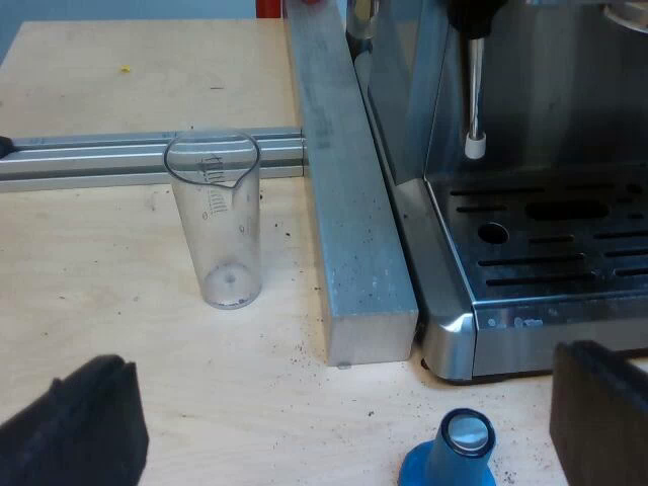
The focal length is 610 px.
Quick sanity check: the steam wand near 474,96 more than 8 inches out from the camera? yep
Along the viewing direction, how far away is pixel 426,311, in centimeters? 35
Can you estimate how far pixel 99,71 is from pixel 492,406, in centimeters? 46
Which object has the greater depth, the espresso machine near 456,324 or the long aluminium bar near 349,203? long aluminium bar
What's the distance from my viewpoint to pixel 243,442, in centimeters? 34
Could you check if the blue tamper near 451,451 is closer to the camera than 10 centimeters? nope
